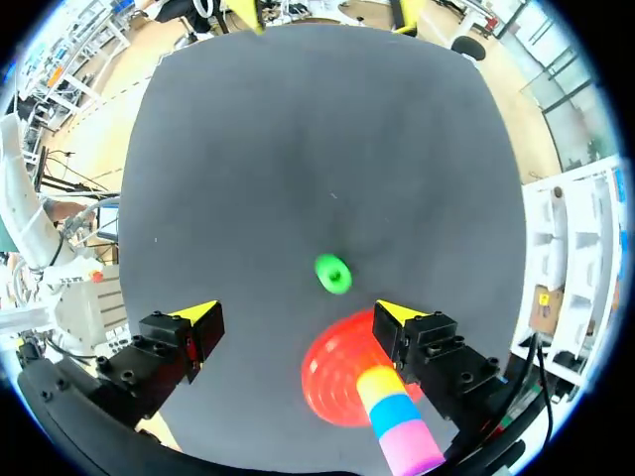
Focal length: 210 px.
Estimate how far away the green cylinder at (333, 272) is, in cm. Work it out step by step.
Real span: about 2.4 cm
Edge pixels: (320, 282), (346, 265)
Span in the image = sqrt((346 - 320)^2 + (282 - 265)^2) = 31 px
Depth = focal length * real span / span in the image = 210 * 2.4 / 31 = 16.3 cm
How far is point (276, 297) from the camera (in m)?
0.21
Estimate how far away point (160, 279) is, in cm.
21.5
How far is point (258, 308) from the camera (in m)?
0.21
